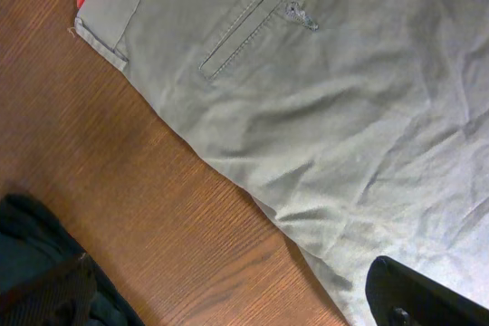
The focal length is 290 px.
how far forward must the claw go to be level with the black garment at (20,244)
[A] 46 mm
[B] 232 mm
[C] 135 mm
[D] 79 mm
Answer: C
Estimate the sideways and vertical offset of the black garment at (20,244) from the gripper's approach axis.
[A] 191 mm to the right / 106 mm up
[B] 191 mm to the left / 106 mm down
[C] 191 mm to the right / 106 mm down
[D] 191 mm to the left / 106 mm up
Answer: B
